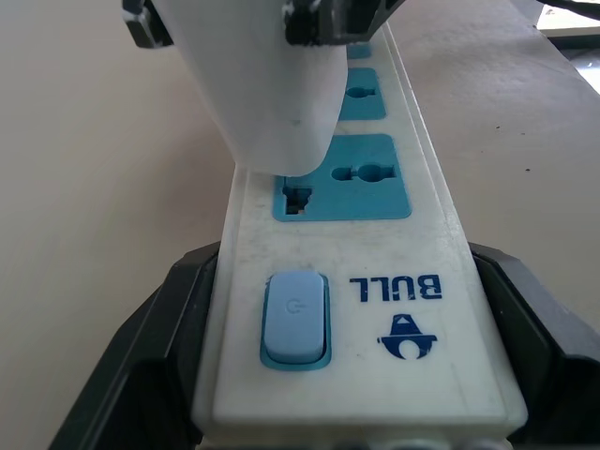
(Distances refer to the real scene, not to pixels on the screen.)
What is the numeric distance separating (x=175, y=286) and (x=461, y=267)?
0.190 ft

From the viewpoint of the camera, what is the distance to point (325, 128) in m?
0.082

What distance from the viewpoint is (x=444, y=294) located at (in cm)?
7.3

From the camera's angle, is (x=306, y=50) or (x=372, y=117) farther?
(x=372, y=117)

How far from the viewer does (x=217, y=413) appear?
2.47 inches

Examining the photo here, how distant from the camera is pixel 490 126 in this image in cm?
16.9

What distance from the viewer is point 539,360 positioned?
6.0 cm

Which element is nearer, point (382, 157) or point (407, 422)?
point (407, 422)

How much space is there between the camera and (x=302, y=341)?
0.065 metres

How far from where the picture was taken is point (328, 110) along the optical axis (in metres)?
0.081

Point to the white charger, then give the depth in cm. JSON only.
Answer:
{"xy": [267, 89], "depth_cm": 6.6}

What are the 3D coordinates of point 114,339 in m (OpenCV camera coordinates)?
(-0.031, 0.019, 0.061)

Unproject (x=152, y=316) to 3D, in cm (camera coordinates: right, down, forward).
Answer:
(-2.6, 1.6, 6.5)

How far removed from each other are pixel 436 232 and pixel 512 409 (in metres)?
0.036

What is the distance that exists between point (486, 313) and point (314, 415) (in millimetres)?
37

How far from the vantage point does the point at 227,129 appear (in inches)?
2.99

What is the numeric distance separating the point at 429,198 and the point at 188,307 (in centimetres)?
6.0

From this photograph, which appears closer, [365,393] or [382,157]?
[365,393]

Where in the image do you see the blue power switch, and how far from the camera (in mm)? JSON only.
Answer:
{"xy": [295, 318], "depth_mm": 68}
